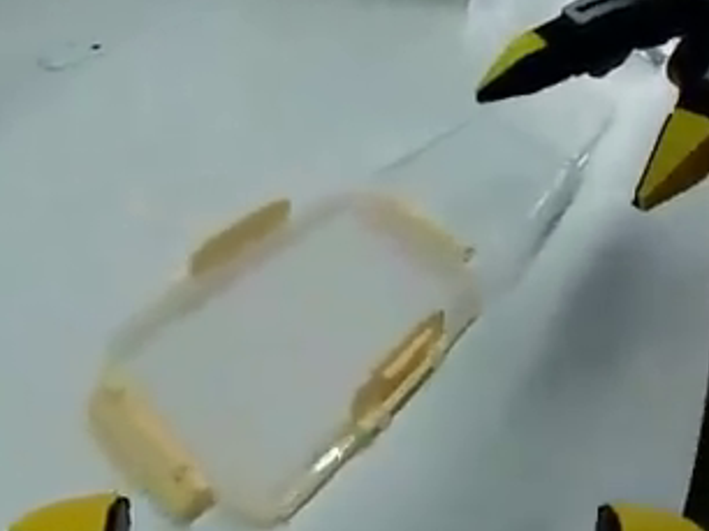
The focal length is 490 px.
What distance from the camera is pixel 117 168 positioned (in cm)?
28.6

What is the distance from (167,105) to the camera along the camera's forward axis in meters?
0.347

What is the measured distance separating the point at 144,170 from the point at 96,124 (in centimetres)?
8.0

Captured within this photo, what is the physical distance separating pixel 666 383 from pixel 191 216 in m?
0.289

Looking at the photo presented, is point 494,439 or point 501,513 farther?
point 494,439

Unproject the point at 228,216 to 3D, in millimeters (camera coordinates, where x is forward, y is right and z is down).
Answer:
(269, -71, -27)

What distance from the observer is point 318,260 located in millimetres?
256

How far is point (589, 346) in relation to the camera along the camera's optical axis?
245 mm

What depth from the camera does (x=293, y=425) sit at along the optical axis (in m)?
0.190

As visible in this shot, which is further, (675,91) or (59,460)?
(675,91)

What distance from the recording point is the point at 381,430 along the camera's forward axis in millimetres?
194

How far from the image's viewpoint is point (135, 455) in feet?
0.537

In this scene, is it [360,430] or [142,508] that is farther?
[360,430]

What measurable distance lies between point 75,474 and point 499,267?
0.791 feet

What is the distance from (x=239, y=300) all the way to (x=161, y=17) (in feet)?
1.426

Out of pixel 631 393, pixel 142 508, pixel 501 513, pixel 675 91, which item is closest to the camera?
pixel 142 508

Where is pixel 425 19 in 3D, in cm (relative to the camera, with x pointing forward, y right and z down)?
(60.2, 9.3, -33.3)

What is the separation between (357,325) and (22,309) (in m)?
0.169

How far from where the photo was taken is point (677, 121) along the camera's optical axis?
0.162 metres

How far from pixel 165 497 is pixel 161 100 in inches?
11.84

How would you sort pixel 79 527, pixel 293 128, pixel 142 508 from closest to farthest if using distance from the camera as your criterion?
pixel 79 527 → pixel 142 508 → pixel 293 128

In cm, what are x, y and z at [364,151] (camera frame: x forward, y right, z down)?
(33.6, 0.7, -7.9)

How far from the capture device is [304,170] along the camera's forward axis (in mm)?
310
